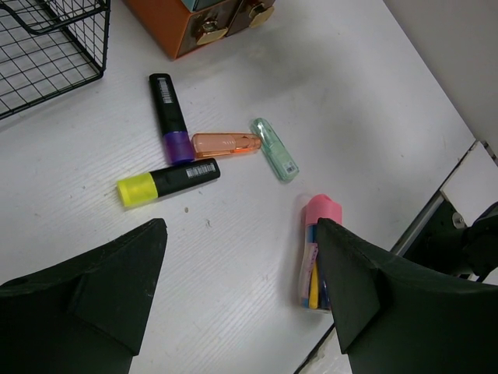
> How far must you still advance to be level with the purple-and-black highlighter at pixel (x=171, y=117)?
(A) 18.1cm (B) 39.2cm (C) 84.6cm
A
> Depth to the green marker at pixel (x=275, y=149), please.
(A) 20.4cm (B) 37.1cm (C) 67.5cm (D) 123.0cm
B
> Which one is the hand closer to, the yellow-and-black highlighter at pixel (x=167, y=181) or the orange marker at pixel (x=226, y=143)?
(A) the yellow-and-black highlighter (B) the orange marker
A
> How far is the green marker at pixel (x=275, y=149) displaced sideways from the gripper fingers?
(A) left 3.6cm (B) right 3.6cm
B
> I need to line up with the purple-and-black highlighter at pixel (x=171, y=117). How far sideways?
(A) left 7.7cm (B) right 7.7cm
A
